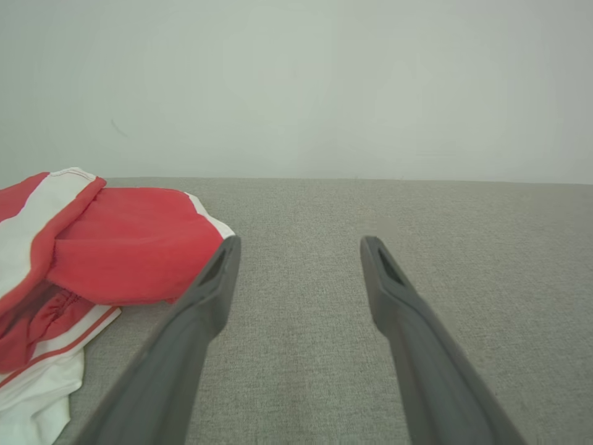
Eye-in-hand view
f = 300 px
Q1. what is distance of the point at (254, 340) to the camera
Answer in centimetres. Number only.
A1. 21.1

Q2. For the log: distance between the point at (485, 269) and the point at (184, 231) (centimetres)? Number only.
A2. 26.5

Q3. Do you think the point at (218, 207) or the point at (184, 231) is closer to the camera?
A3. point at (184, 231)

Q4. depth of the point at (55, 351)
Answer in centimetres. Number only.
A4. 18.1

